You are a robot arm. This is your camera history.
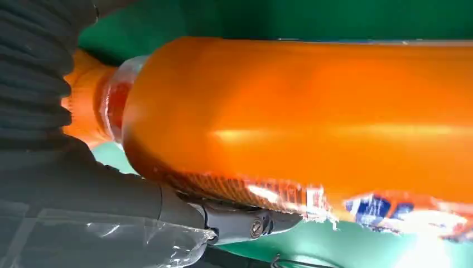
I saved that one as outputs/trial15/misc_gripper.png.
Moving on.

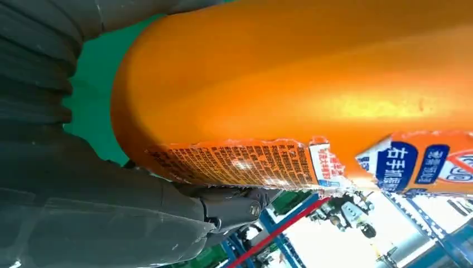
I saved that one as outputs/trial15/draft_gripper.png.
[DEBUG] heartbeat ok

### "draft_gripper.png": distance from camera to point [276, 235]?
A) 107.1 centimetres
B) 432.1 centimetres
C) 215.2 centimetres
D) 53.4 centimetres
C

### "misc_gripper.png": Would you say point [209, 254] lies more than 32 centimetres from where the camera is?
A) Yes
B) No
A

